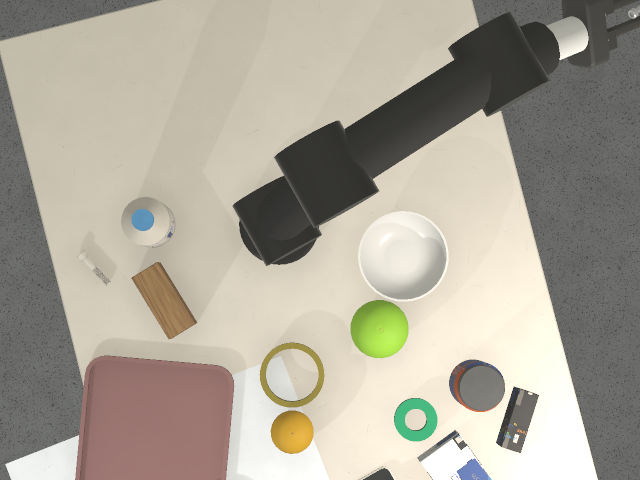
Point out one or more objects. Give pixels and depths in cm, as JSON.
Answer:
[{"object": "block", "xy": [164, 300], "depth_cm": 242.3}]

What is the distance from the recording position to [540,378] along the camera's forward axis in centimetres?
247.5

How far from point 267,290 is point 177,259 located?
0.14 m

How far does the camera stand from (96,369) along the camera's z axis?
8.106 feet

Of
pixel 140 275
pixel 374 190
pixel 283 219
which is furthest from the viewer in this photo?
pixel 140 275

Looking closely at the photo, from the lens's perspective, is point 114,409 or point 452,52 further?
point 114,409

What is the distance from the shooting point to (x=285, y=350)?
247.6cm

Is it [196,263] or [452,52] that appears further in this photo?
[196,263]

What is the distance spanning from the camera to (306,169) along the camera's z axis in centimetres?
195.6

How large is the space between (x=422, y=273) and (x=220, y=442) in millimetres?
380

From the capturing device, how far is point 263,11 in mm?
2494

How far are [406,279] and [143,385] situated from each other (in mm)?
409

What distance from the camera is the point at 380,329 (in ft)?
7.84

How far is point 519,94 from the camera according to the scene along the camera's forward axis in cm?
200.9

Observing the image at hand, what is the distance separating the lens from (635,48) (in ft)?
10.51

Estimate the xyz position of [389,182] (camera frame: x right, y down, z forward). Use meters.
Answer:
(0.101, -0.083, 2.485)

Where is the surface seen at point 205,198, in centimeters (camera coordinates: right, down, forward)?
(-16.6, -6.0, 248.4)

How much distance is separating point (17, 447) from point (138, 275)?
0.88 meters
